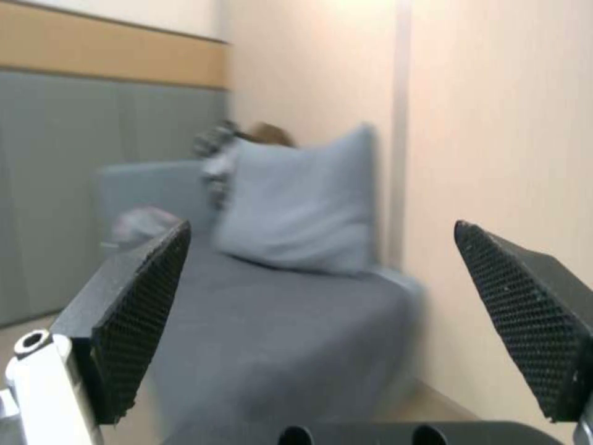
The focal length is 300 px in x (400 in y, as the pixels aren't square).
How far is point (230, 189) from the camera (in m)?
1.27
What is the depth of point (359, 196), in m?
1.06
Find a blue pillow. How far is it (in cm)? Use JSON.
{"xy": [299, 212], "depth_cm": 108.2}
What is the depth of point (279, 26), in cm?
139.9
